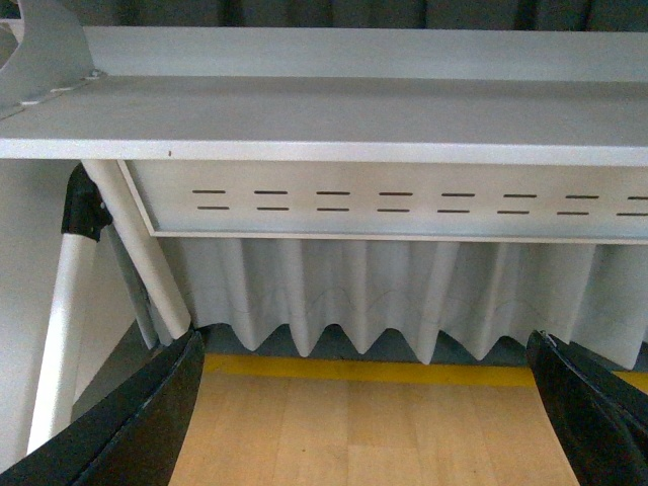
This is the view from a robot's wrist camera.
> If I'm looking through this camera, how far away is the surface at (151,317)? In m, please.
Close to 0.764 m.
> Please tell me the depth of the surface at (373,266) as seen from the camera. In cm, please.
About 70.2 cm.
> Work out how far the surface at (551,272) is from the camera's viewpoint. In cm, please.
67.1 cm or so.
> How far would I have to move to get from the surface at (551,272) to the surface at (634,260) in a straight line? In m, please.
Roughly 0.122 m in a straight line.
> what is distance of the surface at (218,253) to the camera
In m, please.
Maybe 0.727 m.
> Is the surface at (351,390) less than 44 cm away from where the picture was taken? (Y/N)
N
